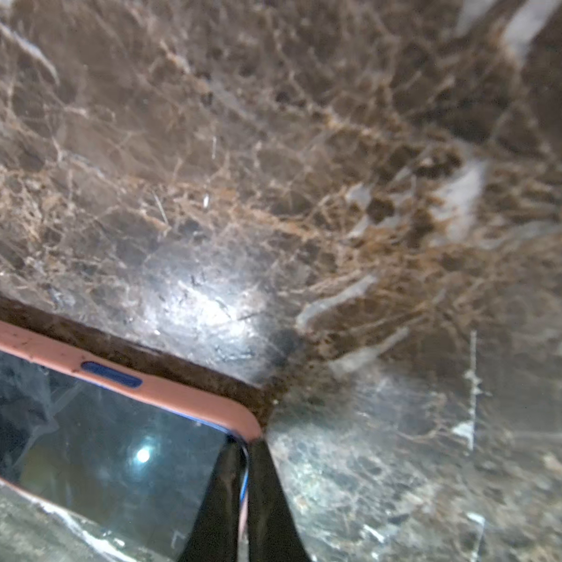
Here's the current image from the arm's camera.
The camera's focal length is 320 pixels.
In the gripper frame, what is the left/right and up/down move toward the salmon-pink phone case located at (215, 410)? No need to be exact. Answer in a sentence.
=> That's 1 centimeter to the left and 1 centimeter up.
